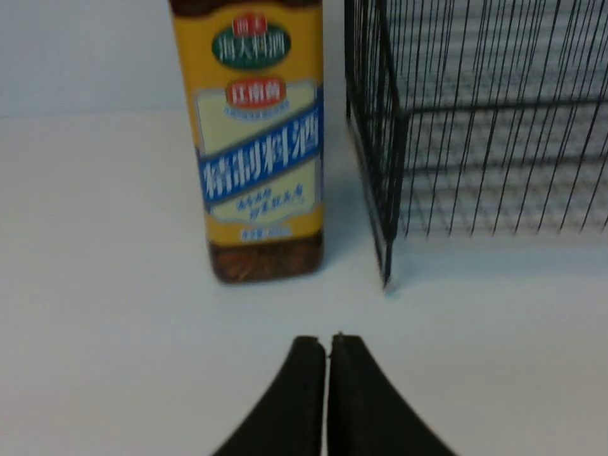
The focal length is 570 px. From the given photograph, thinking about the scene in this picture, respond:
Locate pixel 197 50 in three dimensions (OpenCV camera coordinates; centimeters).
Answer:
(-5.4, -8.9, 29.2)

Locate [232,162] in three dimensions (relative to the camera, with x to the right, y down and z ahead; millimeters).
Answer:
(-41, -38, 329)

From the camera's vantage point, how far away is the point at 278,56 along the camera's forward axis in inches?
11.74

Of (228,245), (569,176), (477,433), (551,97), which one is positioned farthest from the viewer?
(551,97)

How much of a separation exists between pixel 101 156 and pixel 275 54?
264 millimetres

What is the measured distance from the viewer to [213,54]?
293 millimetres

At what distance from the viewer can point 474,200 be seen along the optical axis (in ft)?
1.454

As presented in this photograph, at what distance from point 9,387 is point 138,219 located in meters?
0.156

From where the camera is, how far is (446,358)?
32.8cm

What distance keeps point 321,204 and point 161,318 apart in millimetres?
122

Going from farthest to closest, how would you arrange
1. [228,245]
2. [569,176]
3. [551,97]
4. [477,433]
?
[551,97] → [569,176] → [228,245] → [477,433]

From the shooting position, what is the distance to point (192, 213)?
0.440 m

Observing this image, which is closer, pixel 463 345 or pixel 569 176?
pixel 463 345

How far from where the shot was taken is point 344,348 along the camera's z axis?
10.7cm

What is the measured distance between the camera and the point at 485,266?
389 mm

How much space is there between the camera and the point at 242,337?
0.341 meters

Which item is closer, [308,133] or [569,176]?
[308,133]

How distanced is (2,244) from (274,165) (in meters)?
0.217

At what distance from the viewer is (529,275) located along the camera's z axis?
0.382 meters

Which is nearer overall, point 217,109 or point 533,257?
point 217,109

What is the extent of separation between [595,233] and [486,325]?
13.4 cm

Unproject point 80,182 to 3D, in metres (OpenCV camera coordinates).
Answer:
(-0.183, -0.037, 0.475)

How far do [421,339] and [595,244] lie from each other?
162mm
